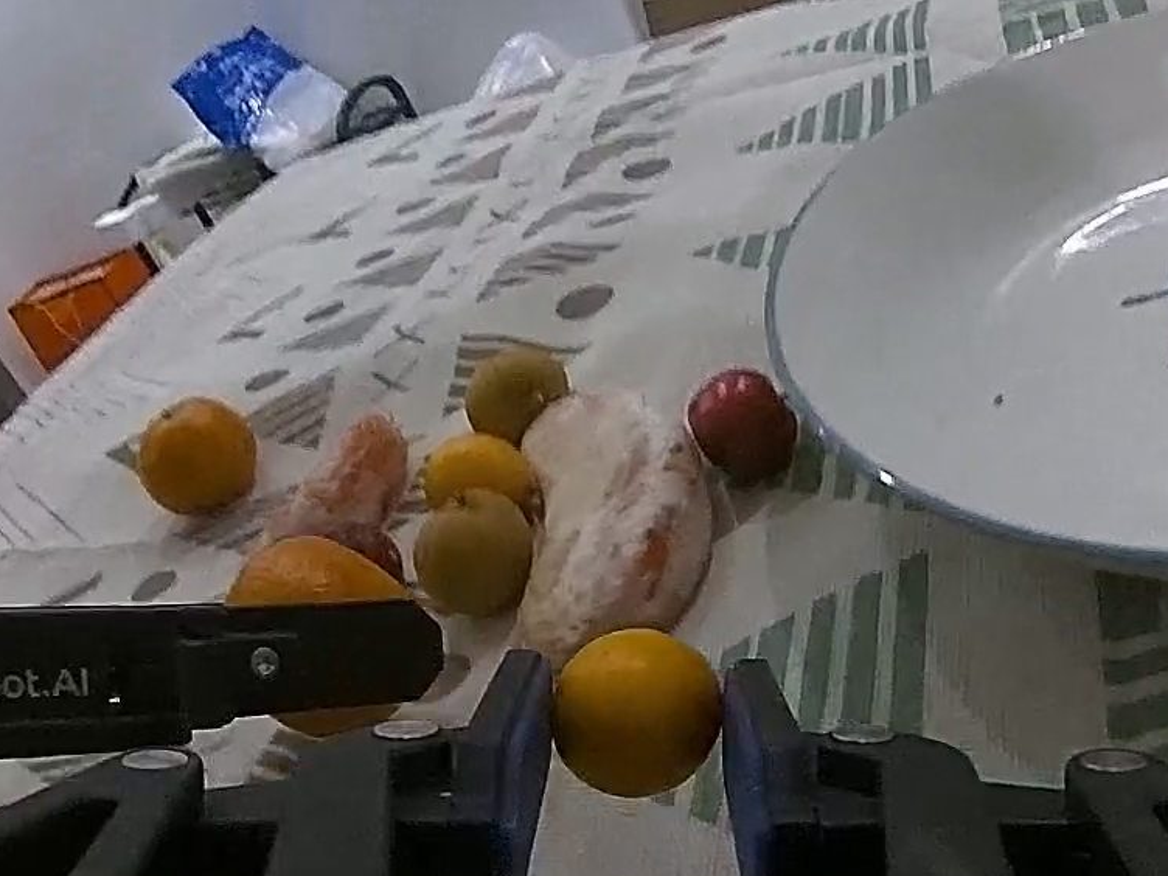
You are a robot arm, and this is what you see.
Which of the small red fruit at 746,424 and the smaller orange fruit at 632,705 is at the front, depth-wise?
the smaller orange fruit
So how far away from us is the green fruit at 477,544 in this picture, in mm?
249 mm
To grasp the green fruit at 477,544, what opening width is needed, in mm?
26 mm
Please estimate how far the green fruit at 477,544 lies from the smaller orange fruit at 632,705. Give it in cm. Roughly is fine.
13 cm
